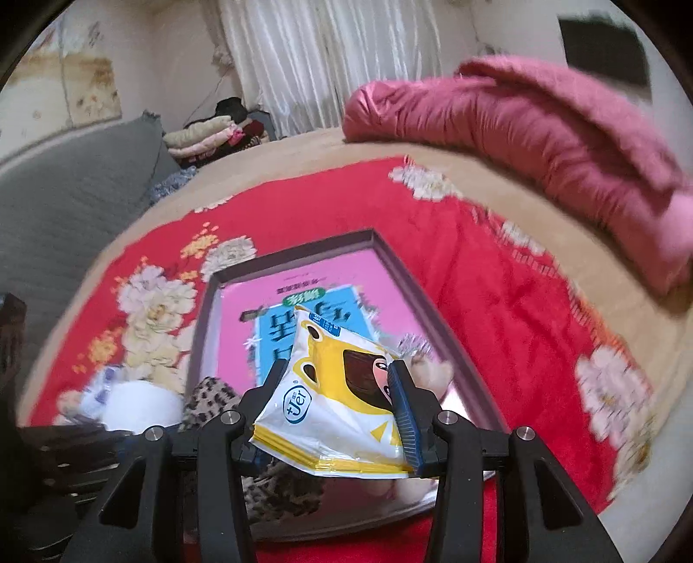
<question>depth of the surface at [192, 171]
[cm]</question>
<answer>Its depth is about 130.7 centimeters.</answer>
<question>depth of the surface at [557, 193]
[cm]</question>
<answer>Its depth is about 37.4 centimeters.</answer>
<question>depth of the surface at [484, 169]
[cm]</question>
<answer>Its depth is about 56.5 centimeters.</answer>
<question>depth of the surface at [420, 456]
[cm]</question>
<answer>Its depth is about 6.8 centimeters.</answer>
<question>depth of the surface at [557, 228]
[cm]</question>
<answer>Its depth is about 32.9 centimeters.</answer>
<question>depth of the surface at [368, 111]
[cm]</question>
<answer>Its depth is about 83.2 centimeters.</answer>
